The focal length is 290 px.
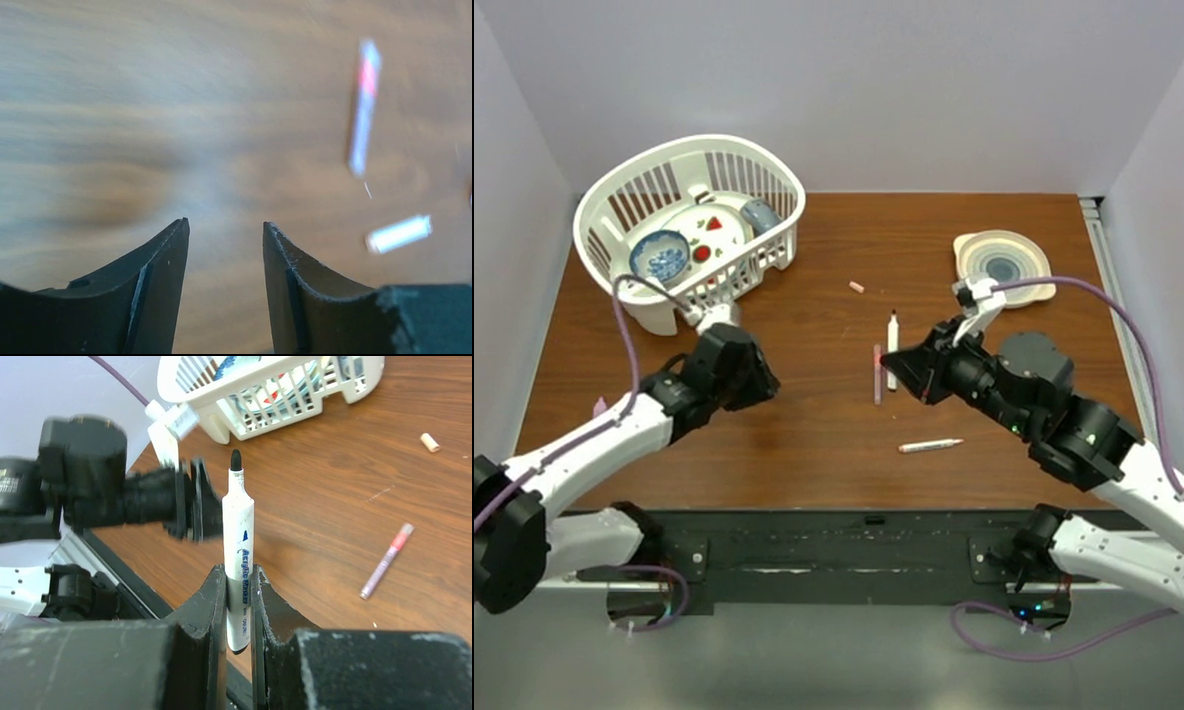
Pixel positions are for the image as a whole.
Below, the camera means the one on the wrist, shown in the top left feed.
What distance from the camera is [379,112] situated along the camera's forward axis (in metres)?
0.299

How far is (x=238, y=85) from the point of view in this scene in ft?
0.743

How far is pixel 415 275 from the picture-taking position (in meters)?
0.379

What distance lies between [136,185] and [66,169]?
1.77 inches

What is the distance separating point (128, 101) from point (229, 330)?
21.4 cm

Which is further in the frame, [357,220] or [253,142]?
[357,220]

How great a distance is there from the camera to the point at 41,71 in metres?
0.171

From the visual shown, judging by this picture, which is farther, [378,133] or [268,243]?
[378,133]

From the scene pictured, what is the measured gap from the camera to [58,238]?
190 millimetres

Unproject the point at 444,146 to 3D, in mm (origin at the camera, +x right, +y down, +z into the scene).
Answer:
(257, -42, 358)

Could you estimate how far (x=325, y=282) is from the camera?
0.244ft

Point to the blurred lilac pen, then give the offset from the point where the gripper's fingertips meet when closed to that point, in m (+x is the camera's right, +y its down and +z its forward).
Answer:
[363, 106], offset (0.129, -0.096, 0.131)

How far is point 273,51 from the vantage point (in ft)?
0.770

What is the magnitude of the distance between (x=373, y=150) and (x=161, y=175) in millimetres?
220

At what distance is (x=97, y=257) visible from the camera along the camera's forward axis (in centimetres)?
20.3

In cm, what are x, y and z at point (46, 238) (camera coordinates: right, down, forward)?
(-12.8, 3.9, 18.7)

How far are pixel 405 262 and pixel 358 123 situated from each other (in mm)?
204

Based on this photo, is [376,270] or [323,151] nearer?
[323,151]
